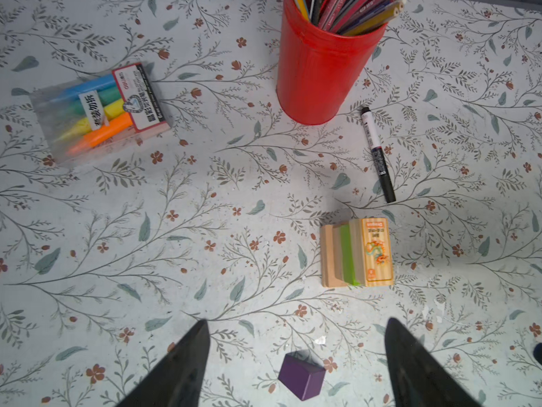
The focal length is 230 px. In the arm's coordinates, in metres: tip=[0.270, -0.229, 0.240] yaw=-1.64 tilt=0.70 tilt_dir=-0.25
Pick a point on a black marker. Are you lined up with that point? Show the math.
Black marker: at (367, 115)
Spot straight below the gripper: (269, 278)
Gap right in the image ≈ 0.146 m
Gap up in the image ≈ 0.228 m
Image right, in the arm's axes = (cos(yaw), sin(yaw)) = (cos(-1.64), sin(-1.64)) = (-0.069, -0.998)
Image up, in the arm's axes = (-sin(yaw), cos(yaw)) = (0.998, -0.069)
Move = gap right × image right + gap up × image up = 0.146 × (-0.069, -0.998) + 0.228 × (0.998, -0.069) = (0.217, -0.161) m
Target = tip + move = (0.270, -0.229) + (0.217, -0.161) = (0.487, -0.390) m
Length of the move = √(0.217² + (-0.161)²) = 0.270 m
Lined up (within 0.02 m)? 0.270 ≥ 0.02, so no
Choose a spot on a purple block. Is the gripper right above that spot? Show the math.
Purple block: at (302, 375)
Spot straight below the gripper: (269, 278)
Gap right in the image ≈ 0.040 m
Gap up in the image ≈ -0.102 m
Image right, in the arm's axes = (cos(yaw), sin(yaw)) = (cos(-1.64), sin(-1.64)) = (-0.069, -0.998)
Image up, in the arm's axes = (-sin(yaw), cos(yaw)) = (0.998, -0.069)
Move = gap right × image right + gap up × image up = 0.040 × (-0.069, -0.998) + (-0.102) × (0.998, -0.069) = (-0.105, -0.033) m
Target = tip + move = (0.270, -0.229) + (-0.105, -0.033) = (0.165, -0.262) m
Length of the move = √((-0.105)² + (-0.033)²) = 0.110 m
Lined up (within 0.02 m)? 0.110 ≥ 0.02, so no
